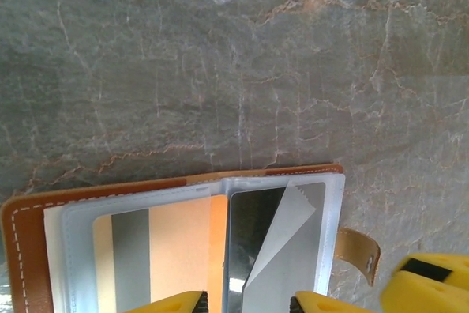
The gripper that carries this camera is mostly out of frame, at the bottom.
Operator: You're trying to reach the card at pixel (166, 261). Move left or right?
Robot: left
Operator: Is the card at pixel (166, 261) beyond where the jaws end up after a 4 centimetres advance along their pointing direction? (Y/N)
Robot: N
